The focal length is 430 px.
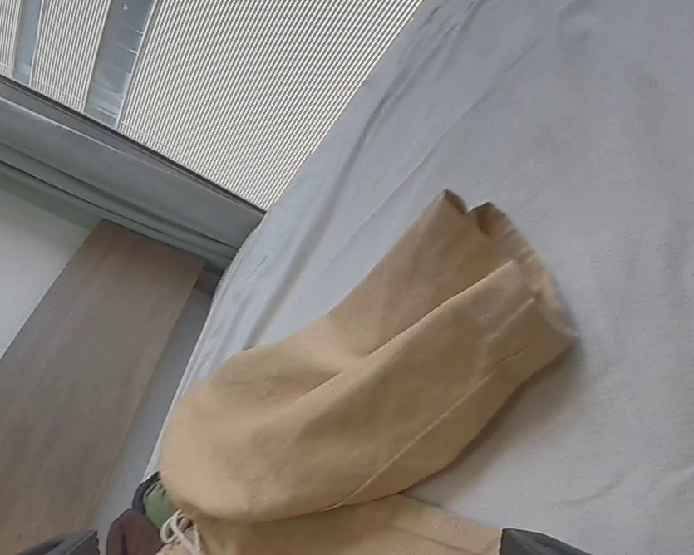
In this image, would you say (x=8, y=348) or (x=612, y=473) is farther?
(x=8, y=348)

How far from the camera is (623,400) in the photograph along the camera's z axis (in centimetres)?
12.6

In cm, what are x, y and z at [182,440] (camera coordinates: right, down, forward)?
(-16.0, 15.9, 38.4)

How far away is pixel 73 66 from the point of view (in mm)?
1121

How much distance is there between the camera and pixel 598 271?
0.162 meters

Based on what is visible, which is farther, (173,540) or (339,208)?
(339,208)

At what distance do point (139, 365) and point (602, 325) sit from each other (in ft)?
3.871

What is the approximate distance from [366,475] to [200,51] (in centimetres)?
121.9

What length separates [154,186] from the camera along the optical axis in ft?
4.046

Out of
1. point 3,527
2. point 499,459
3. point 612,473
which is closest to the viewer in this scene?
point 612,473

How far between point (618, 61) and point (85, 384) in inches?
47.37

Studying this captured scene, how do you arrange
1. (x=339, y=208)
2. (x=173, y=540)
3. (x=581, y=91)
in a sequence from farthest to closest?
(x=339, y=208) → (x=173, y=540) → (x=581, y=91)

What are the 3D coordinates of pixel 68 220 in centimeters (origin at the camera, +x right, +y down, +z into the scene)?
(-97.4, -22.0, 133.5)

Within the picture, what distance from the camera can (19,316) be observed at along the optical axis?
1.035 m

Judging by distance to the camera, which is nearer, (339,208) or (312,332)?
(312,332)

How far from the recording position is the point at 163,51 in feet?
3.567

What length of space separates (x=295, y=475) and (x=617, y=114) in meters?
0.241

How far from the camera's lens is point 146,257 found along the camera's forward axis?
4.371 ft

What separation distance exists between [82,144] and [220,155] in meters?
0.431

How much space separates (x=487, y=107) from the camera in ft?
1.060

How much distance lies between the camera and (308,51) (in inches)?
42.03

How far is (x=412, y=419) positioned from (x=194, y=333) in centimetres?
119.2

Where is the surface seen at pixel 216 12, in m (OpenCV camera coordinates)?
(-0.324, -0.702, 1.011)
